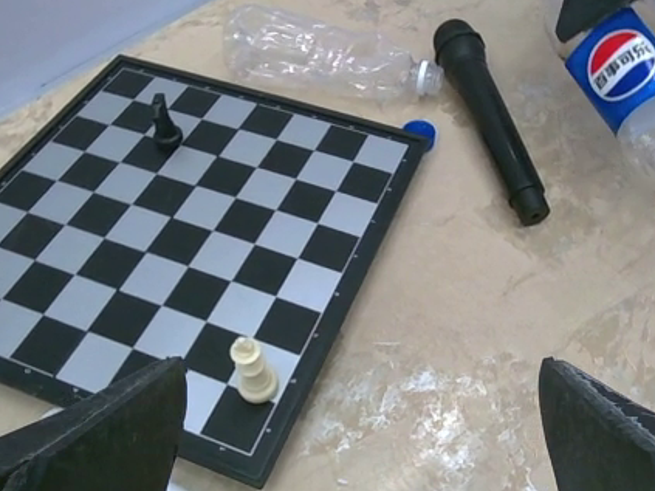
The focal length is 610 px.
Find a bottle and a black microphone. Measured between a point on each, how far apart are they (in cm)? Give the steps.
Bottle: pixel (279, 47), depth ≈ 56.5 cm
Black microphone: pixel (462, 54), depth ≈ 55.7 cm
Offset in the image plane ≈ 17.1 cm
Depth offset = 56.5 - 55.7 = 0.8 cm
Distance = √(offset in the image plane² + depth offset²) = √(17.1² + 0.8²) = 17.1 cm
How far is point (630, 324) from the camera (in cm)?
44.4
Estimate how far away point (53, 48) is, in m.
0.59
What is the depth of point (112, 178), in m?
0.48
